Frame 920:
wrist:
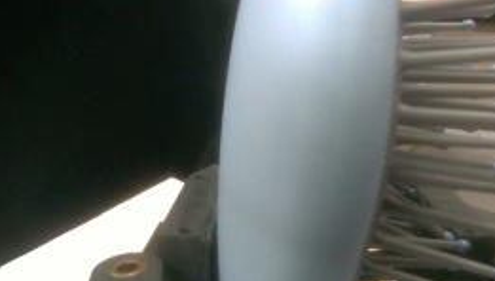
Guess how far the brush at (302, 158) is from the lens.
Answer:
0.2 feet
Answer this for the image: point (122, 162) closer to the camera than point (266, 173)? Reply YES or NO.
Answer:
NO
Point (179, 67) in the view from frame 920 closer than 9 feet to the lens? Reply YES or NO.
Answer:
YES
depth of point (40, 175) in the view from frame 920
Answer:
4.0 feet
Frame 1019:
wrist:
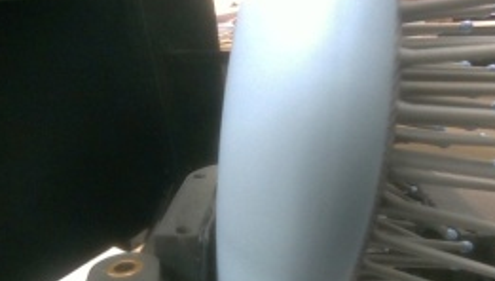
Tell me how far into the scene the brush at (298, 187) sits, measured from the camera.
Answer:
0.2 feet
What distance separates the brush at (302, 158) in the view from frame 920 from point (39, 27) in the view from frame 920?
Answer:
4.2 feet
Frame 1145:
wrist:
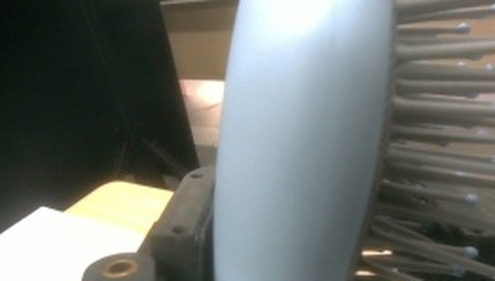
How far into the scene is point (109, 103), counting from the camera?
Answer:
4.7 feet
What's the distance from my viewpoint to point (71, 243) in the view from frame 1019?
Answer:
4.4 feet
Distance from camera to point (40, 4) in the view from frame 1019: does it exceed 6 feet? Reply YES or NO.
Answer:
NO
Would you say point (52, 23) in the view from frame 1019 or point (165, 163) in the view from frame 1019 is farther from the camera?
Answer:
point (165, 163) in the view from frame 1019
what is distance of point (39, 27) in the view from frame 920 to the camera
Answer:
3.8 feet
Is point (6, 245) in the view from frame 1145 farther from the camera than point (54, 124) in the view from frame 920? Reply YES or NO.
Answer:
NO
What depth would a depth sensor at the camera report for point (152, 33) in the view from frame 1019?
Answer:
4.5 feet
